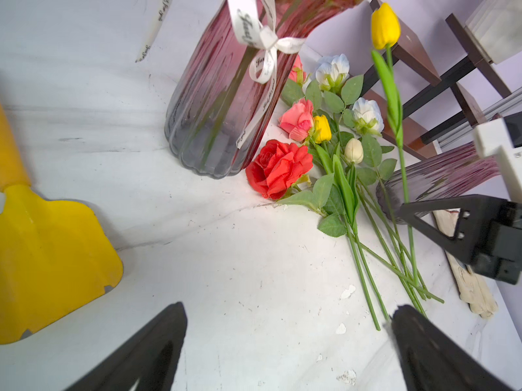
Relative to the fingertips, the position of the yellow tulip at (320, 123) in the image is higher.
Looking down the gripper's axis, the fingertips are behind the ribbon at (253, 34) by 4.1 centimeters.
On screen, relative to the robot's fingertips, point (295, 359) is lower.
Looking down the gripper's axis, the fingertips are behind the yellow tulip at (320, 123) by 32.2 centimeters.
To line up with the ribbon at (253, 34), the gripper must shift left.
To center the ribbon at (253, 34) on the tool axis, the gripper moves 1.5 centimeters to the left and 10.1 centimeters up.
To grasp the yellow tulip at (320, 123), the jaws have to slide right.
